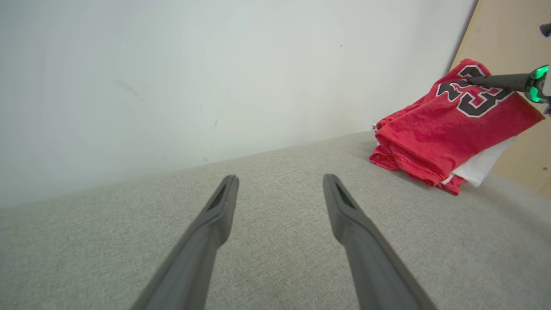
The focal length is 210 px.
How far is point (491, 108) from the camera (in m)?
0.282
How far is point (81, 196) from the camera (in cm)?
22.4
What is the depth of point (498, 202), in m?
0.301
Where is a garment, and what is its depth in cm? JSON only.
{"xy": [434, 128], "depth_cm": 32.1}
